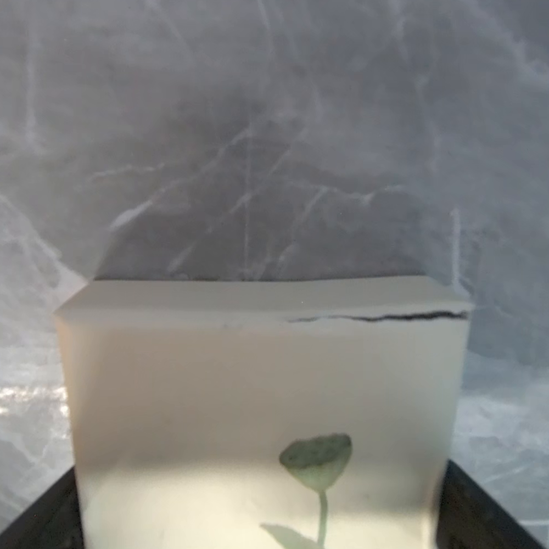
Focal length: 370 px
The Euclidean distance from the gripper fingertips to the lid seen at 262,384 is 3 cm.
